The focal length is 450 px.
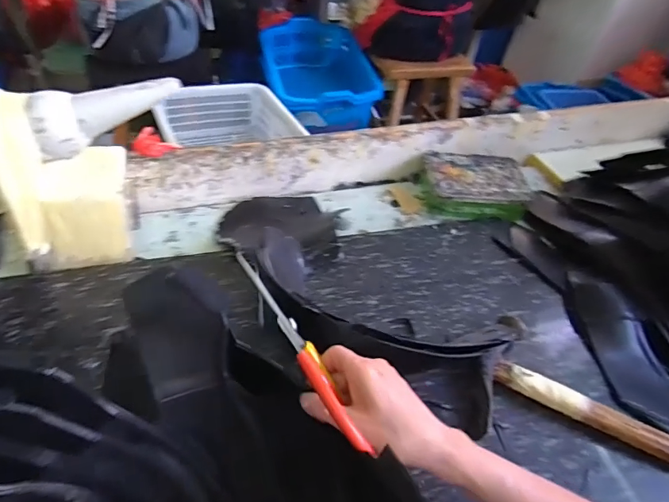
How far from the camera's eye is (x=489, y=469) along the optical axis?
33.9 centimetres

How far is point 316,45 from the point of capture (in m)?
2.162

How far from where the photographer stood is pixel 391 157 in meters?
0.740

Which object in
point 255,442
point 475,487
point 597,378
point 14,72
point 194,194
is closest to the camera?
point 475,487

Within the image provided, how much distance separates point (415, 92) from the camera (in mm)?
2497

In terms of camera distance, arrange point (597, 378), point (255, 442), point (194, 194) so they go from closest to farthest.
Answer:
point (255, 442), point (597, 378), point (194, 194)

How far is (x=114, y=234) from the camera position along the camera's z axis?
515mm

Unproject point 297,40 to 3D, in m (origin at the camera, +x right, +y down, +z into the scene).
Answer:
(-0.175, -0.986, 2.088)

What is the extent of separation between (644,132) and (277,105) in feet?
3.183

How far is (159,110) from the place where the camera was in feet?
3.678

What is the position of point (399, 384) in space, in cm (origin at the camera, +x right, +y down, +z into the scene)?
(5.3, 11.1, 37.9)

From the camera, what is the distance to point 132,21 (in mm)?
1411

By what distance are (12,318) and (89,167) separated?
0.187m

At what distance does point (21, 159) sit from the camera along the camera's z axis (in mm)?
435

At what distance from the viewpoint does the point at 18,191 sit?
44.5 cm

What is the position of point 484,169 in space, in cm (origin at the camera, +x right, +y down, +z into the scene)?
(24.1, -13.2, 75.1)

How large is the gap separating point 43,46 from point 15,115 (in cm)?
210.9

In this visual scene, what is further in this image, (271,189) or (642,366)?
(271,189)

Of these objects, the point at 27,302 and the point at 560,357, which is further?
the point at 560,357

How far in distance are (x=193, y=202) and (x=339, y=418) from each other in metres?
0.439

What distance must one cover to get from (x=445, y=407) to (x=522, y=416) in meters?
0.085

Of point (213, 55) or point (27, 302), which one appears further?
point (213, 55)

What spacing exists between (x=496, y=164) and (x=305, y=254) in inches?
15.34
